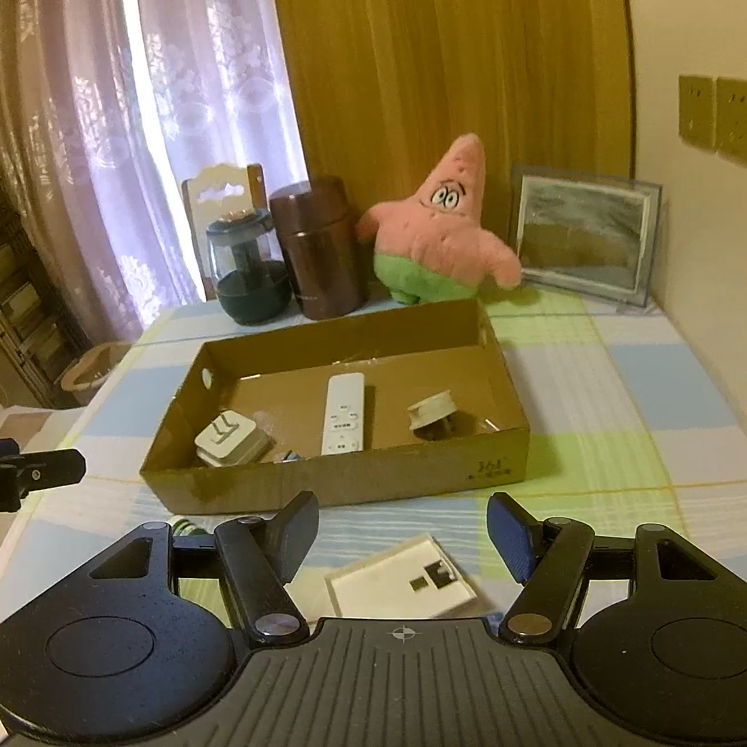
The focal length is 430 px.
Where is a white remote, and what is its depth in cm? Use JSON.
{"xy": [343, 413], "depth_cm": 42.1}
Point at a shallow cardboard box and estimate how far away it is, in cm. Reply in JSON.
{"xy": [346, 489], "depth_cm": 34.0}
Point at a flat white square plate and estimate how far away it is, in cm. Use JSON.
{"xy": [400, 581], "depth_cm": 28.7}
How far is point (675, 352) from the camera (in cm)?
44.7
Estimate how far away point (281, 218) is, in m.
0.53
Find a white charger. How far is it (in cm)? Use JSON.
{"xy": [229, 439], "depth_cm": 39.6}
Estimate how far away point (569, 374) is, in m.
0.45
